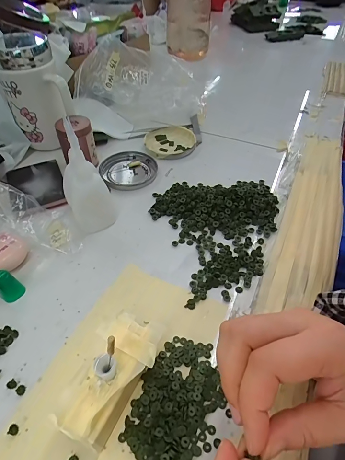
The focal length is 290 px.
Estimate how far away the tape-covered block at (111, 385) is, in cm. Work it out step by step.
Edges: (139, 322), (75, 440)
True size ≈ 9.8 cm
Size in pixels = √((139 - 75)² + (440 - 322)²) = 134 px
Depth = focal length · true size / size in pixels = 290 · 9.8 / 134 = 21.2 cm
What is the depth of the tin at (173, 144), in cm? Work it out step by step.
Edges: (145, 147), (196, 138)
True size ≈ 8.1 cm
Size in pixels = √((196 - 145)² + (147 - 138)²) = 52 px
Depth = focal length · true size / size in pixels = 290 · 8.1 / 52 = 45.2 cm
